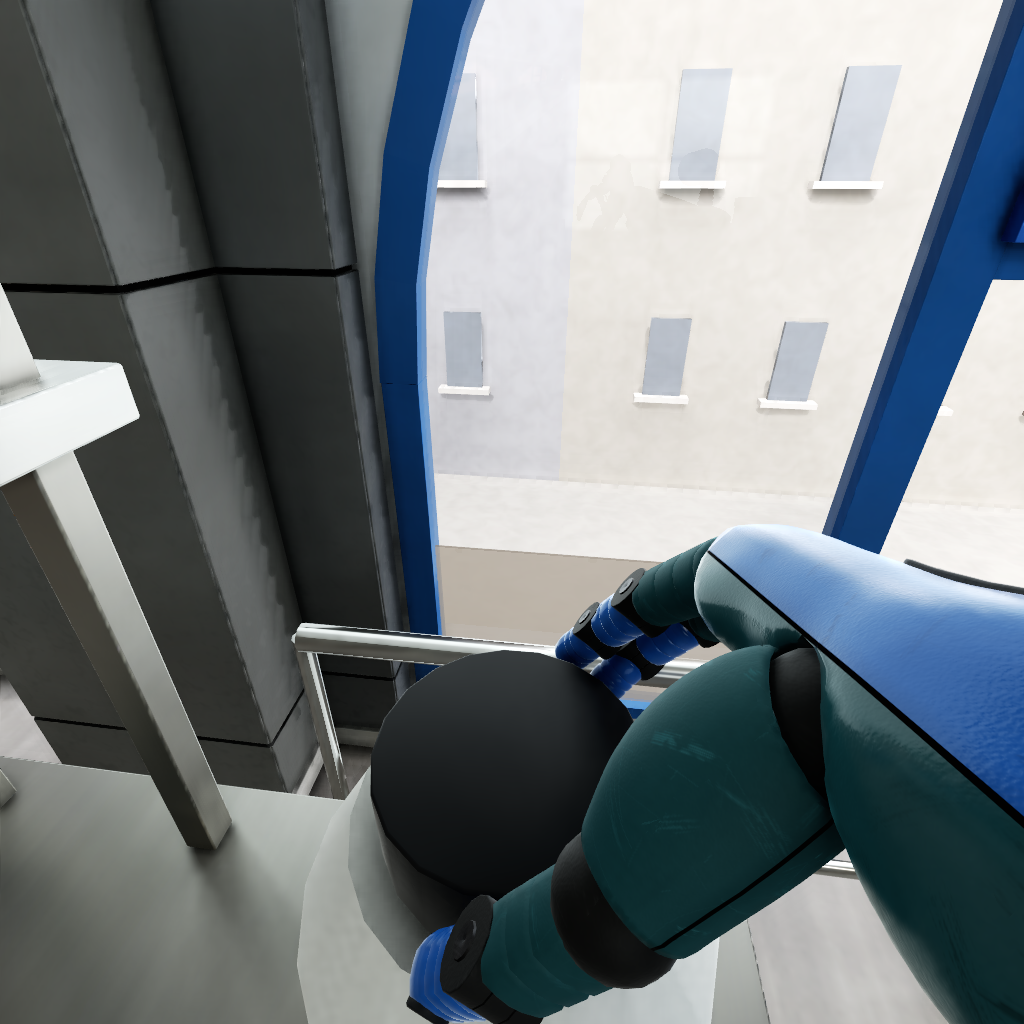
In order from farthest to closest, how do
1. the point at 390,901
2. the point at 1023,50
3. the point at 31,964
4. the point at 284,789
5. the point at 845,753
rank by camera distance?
1. the point at 284,789
2. the point at 1023,50
3. the point at 31,964
4. the point at 390,901
5. the point at 845,753

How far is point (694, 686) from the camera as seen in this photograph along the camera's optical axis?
0.083 meters

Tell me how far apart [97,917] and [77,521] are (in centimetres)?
29.6

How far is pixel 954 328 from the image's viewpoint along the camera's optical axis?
0.904 meters

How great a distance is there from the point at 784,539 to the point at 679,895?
6.3 cm

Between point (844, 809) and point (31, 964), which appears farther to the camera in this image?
point (31, 964)

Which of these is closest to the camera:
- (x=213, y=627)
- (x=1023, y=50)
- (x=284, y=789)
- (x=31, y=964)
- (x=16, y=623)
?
(x=31, y=964)

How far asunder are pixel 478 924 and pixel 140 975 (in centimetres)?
39.5

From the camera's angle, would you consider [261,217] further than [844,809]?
Yes

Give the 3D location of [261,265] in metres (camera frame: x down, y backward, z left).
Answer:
(-0.409, -0.909, 0.415)

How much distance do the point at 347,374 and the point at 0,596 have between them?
0.820 metres

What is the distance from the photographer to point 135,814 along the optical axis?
43.7 cm

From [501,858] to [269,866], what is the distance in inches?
14.51

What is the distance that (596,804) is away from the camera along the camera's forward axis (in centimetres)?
8.9

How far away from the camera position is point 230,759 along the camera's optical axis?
49.23 inches

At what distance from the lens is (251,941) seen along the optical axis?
0.364 metres

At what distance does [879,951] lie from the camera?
110.2 cm

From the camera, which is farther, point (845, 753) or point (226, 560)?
point (226, 560)

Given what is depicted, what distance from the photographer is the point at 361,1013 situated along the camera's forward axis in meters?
0.145

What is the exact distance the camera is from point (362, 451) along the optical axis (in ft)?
3.499

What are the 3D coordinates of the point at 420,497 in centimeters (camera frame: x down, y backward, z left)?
(-3.2, -120.3, 20.1)

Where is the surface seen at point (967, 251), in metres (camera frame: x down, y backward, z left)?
(-0.403, -0.849, -0.705)

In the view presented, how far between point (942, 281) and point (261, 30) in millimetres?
1077
